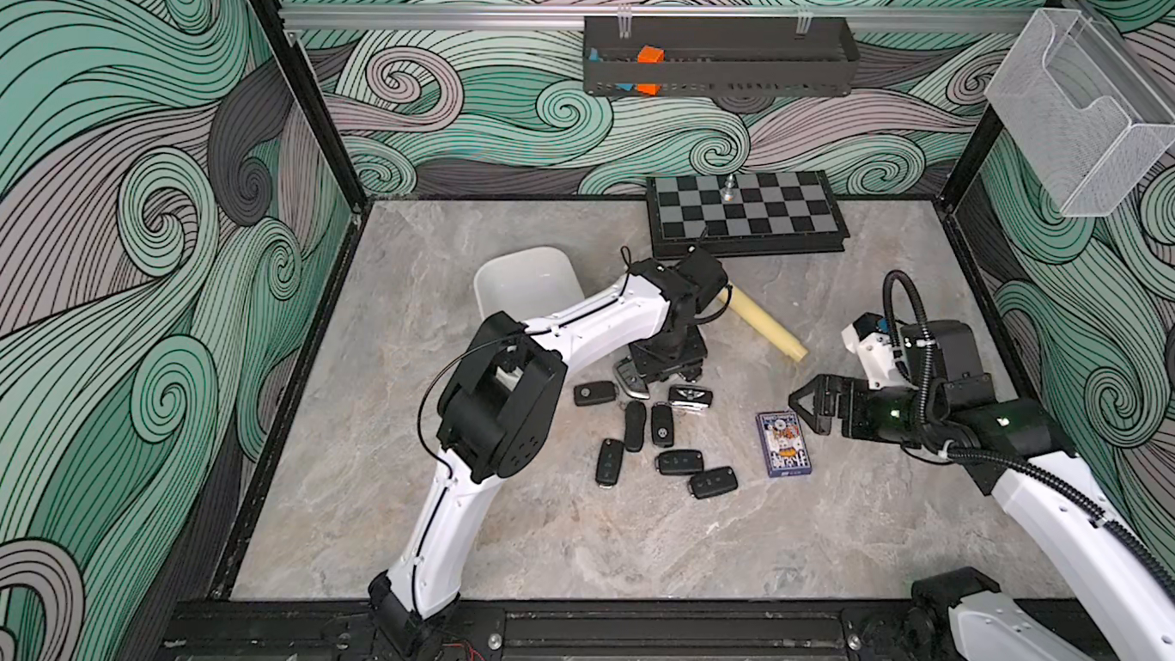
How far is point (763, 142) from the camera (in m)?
1.184
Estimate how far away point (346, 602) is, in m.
0.779
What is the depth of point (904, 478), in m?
0.881
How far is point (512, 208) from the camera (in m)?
1.224
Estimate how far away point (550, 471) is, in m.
0.890
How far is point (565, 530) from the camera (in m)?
0.837
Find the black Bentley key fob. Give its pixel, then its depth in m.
(681, 395), 0.952 m
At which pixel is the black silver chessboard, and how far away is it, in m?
(708, 214), 1.163 m
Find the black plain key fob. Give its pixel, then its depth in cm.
(636, 411), 93.6 cm
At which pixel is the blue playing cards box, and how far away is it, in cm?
(781, 432), 90.3 cm
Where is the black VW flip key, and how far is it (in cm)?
(664, 422), 92.5 cm
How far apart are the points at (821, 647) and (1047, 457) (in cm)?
41.5
